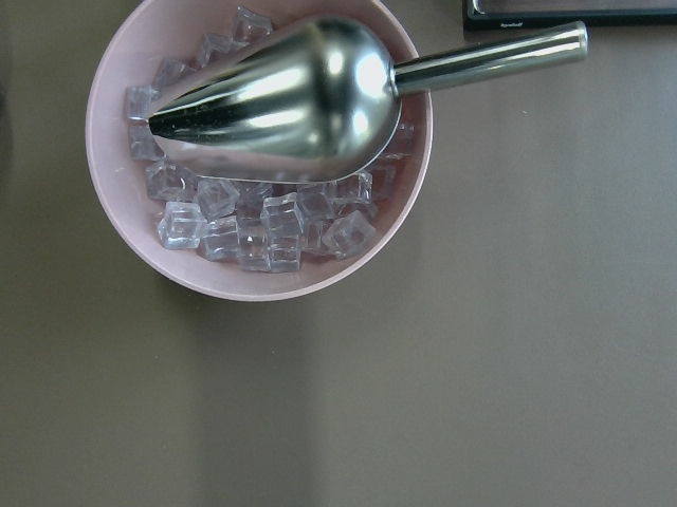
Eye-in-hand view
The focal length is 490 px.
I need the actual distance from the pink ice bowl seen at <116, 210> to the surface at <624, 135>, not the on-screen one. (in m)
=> Approximately 0.355 m
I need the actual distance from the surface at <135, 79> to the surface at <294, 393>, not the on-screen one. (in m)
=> Approximately 0.242 m
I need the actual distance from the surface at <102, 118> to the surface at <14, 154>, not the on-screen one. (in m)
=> Approximately 0.150 m
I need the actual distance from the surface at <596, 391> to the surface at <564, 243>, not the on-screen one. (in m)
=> Approximately 0.111 m
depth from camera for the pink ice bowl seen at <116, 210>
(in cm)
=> Approximately 28.5 cm
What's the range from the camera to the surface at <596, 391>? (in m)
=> Approximately 0.357 m
